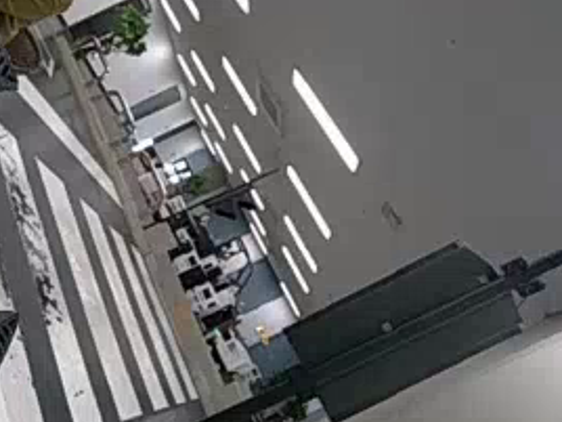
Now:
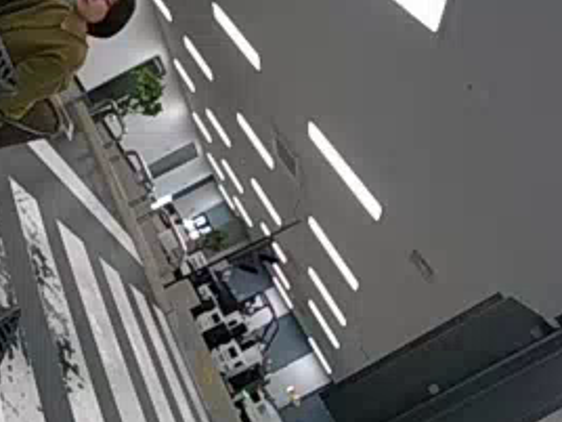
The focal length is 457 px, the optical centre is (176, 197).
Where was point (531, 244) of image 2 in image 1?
[493, 199]
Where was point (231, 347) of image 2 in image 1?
[206, 288]
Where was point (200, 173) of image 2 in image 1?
[182, 117]
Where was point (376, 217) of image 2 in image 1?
[353, 169]
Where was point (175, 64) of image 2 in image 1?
[161, 0]
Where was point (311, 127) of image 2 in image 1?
[296, 75]
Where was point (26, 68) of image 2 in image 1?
[8, 4]
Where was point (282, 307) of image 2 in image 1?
[257, 253]
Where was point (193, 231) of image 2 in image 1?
[174, 176]
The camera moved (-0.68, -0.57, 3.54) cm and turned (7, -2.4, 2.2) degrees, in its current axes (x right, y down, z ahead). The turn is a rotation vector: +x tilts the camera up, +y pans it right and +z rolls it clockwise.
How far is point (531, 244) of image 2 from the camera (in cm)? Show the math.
Same point in image 1: (493, 199)
Lens distortion: small
With the camera's turn undone = (493, 199) rotated by (-7, 2.4, -2.2) degrees = (525, 243)
Shift in x = 525 − 531 = -6 px, too small to triangulate
Depth ≈ 266.3 cm
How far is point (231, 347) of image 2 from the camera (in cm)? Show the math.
Same point in image 1: (206, 288)
Lens distortion: small
With the camera's turn undone = (206, 288) rotated by (-7, 2.4, -2.2) degrees = (231, 347)
Shift in x = 231 − 231 = 0 px, too small to triangulate
Depth ≈ 862.9 cm
